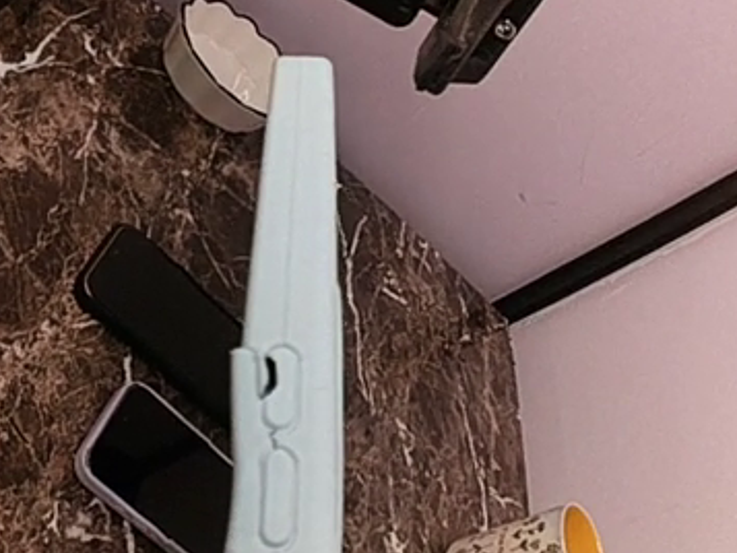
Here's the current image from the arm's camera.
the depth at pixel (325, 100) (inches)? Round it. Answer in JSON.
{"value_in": 5}
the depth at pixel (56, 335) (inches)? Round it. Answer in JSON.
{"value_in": 15}
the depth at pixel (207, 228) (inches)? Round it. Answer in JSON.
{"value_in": 21}
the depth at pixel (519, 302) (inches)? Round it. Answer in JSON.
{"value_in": 38}
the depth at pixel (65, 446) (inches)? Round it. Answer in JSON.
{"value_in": 14}
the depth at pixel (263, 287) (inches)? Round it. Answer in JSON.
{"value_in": 4}
